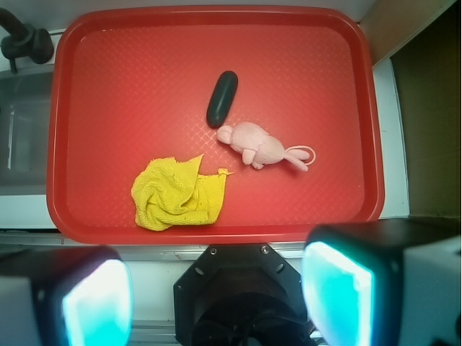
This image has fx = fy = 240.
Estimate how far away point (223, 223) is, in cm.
29.6
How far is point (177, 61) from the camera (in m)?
0.313
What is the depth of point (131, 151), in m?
0.302
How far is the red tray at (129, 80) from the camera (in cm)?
30.9
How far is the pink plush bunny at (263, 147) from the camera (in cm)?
28.7
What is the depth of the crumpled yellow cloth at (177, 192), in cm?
29.2
